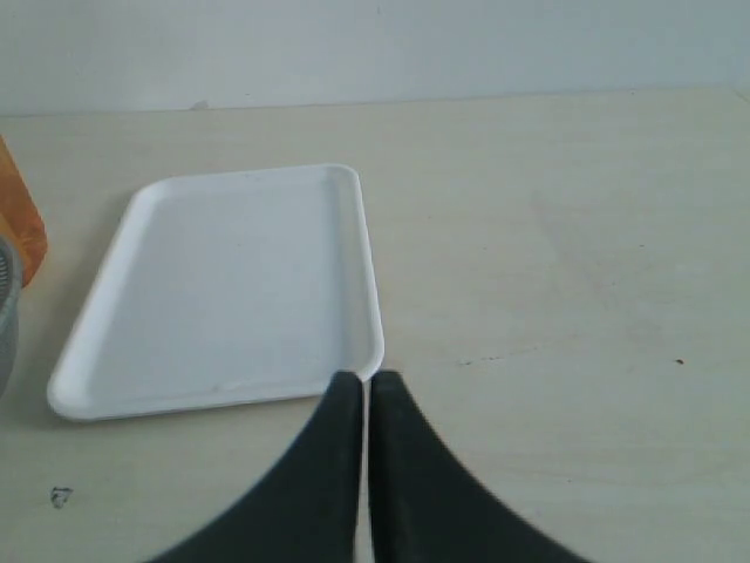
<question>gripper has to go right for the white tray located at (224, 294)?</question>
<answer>no</answer>
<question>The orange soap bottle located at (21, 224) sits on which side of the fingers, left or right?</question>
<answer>left</answer>
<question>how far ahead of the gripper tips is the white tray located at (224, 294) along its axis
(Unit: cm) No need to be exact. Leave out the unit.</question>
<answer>27</answer>
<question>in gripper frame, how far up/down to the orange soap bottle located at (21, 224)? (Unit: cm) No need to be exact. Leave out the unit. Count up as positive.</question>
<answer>-5</answer>
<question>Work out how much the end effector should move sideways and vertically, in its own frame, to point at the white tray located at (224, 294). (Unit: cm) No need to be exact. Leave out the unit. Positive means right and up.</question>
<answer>[-10, -9]</answer>
